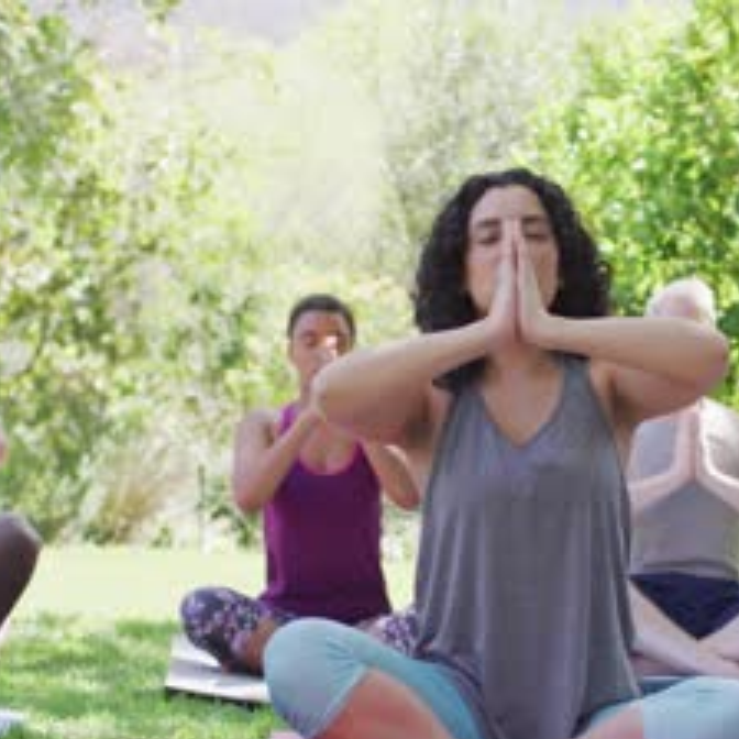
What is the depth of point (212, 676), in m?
6.809
